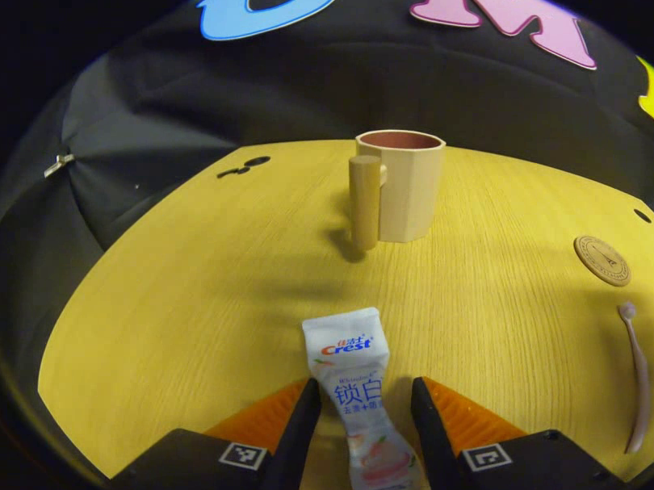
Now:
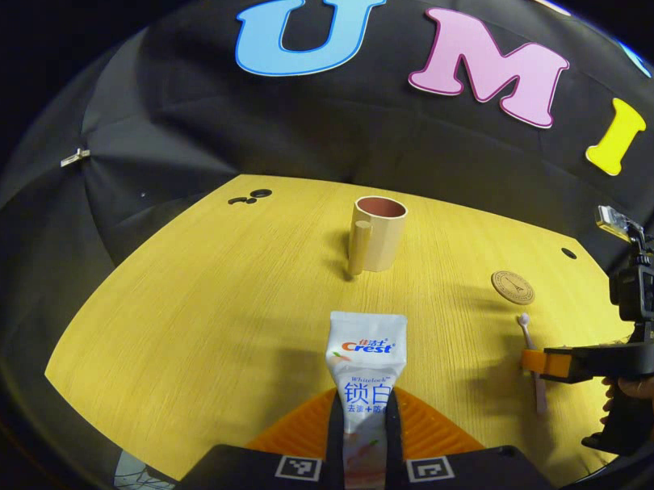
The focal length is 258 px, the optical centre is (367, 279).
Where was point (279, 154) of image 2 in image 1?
[278, 117]
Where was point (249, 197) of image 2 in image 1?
[243, 167]
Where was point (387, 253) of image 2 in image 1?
[418, 211]
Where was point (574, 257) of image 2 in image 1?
[648, 220]
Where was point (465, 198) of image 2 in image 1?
[516, 149]
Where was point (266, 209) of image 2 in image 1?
[260, 177]
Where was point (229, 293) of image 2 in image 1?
[186, 290]
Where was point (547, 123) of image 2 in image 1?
[591, 64]
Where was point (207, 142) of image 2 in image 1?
[197, 120]
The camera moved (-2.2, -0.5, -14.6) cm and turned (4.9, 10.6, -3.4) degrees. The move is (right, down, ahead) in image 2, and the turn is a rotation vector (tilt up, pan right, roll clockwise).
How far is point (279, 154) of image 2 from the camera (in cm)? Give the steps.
In image 1: (278, 117)
Lens distortion: too large to triangulate
Estimated depth ≈ 56.5 cm
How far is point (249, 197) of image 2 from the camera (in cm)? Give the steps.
In image 1: (243, 167)
Lens distortion: too large to triangulate
Estimated depth ≈ 53.2 cm
